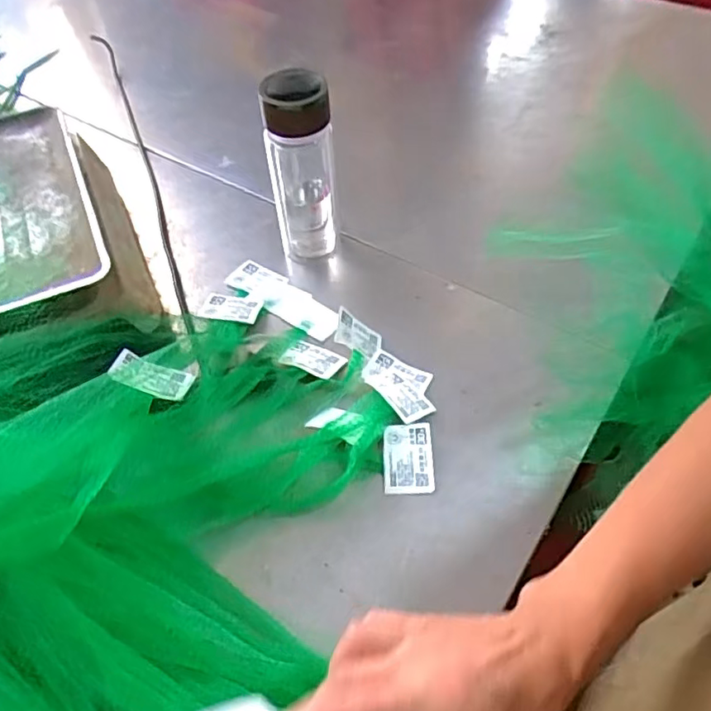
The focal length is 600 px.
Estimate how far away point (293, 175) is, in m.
0.59
